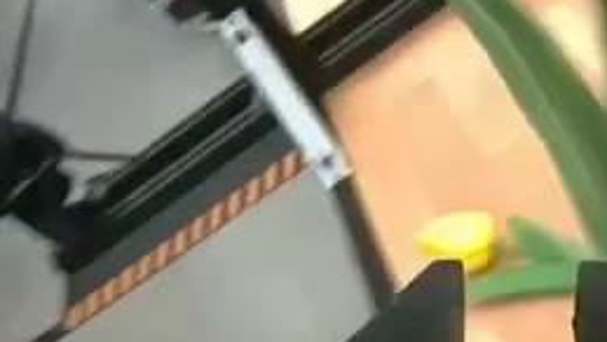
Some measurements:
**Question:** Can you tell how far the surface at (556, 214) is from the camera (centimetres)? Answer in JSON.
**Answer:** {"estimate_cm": 43.6}

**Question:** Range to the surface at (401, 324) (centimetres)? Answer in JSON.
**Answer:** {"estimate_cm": 8.0}

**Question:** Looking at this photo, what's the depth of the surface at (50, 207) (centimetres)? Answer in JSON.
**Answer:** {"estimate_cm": 69.3}

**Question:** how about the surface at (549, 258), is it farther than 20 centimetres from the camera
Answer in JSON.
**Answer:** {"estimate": true}

